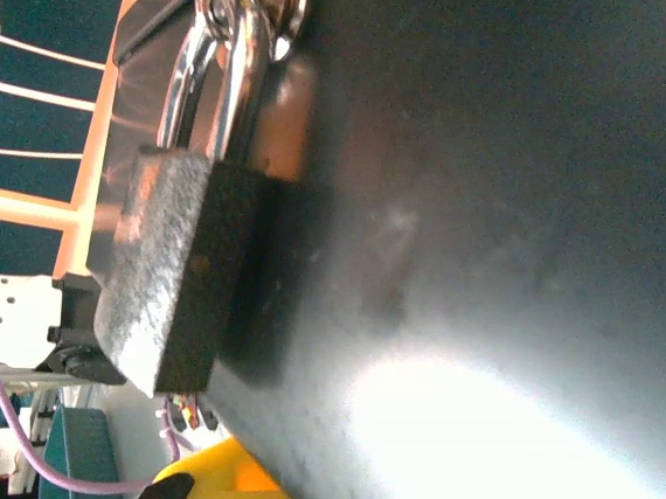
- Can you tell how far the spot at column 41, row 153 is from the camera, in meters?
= 0.612
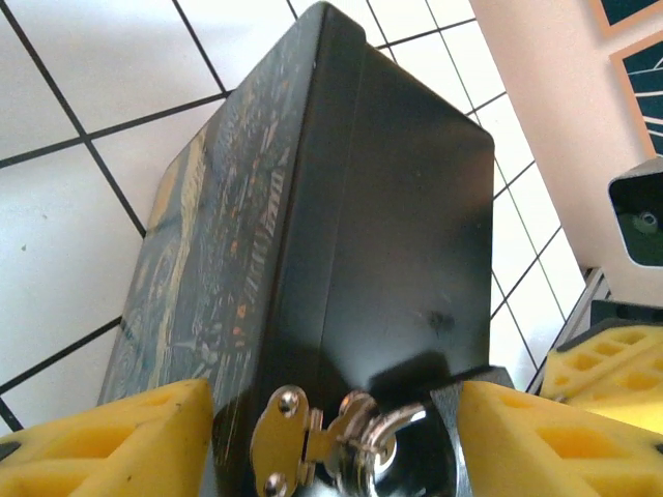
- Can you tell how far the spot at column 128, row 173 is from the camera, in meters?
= 0.246
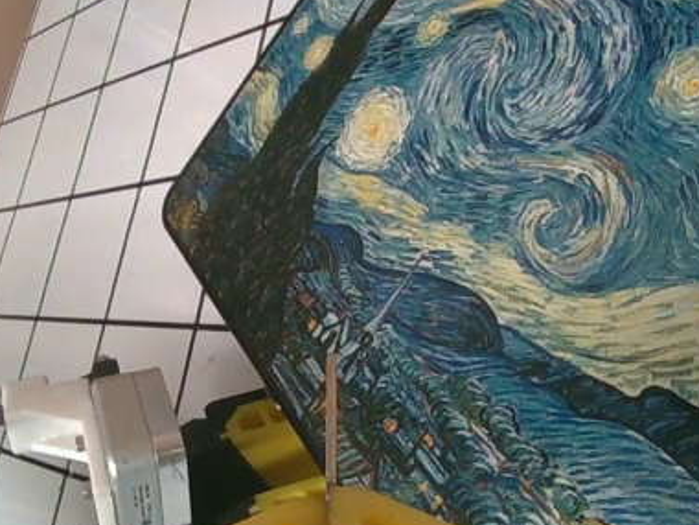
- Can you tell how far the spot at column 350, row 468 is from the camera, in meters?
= 0.213
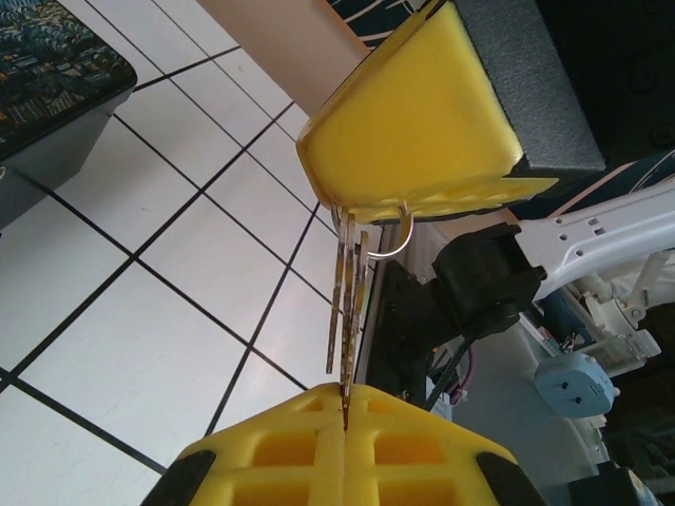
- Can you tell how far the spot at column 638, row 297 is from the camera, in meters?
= 1.274
